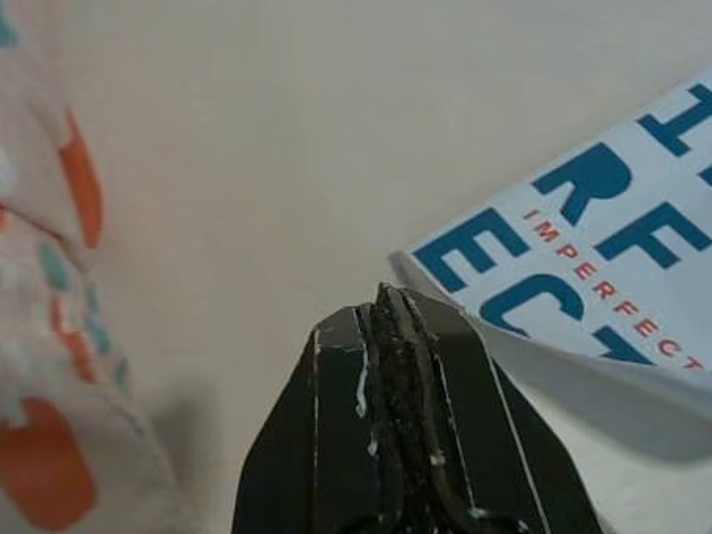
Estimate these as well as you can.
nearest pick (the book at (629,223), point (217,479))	point (217,479)
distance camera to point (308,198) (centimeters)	25
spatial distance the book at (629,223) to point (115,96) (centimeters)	21
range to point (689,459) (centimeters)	22
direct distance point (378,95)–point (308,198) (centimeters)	6
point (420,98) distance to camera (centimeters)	27
